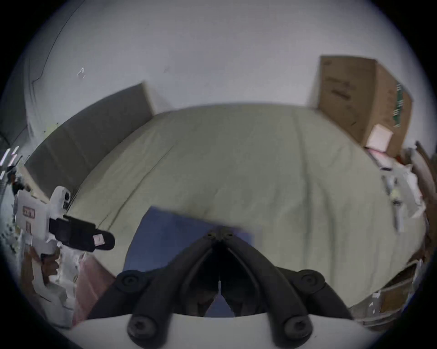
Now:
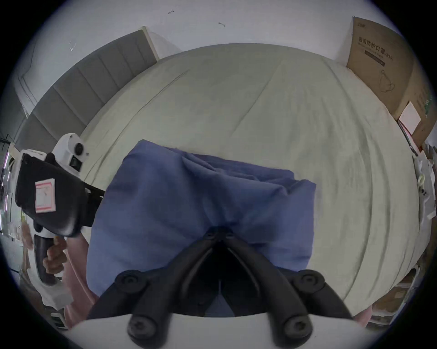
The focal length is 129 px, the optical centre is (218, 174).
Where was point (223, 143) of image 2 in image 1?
[206, 209]
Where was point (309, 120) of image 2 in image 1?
[263, 188]
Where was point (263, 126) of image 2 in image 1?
[231, 197]
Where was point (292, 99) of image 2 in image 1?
[254, 171]
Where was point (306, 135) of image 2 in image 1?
[258, 200]
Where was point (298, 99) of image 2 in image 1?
[259, 170]
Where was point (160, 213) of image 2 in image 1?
[173, 249]
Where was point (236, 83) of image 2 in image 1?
[217, 158]
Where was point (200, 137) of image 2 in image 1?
[193, 205]
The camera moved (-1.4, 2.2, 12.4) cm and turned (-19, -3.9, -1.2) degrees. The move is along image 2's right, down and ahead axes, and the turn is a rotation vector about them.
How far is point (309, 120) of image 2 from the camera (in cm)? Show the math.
Same point in image 1: (263, 188)
Lens distortion: too large to triangulate
Depth by eye ≈ 15.6 cm
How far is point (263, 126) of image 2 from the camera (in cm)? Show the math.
Same point in image 1: (231, 197)
Lens distortion: too large to triangulate
Depth by eye ≈ 16.3 cm
